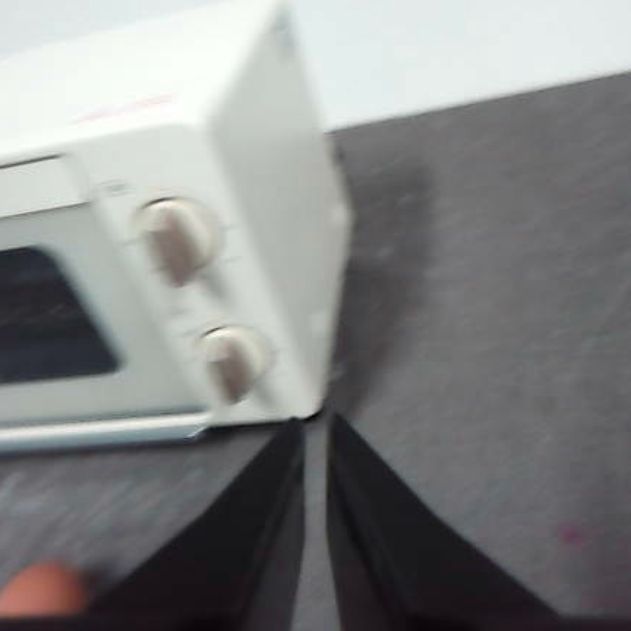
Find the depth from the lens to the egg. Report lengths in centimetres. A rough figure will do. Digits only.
30
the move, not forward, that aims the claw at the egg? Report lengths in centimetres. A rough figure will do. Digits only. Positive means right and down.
[-12, 17]
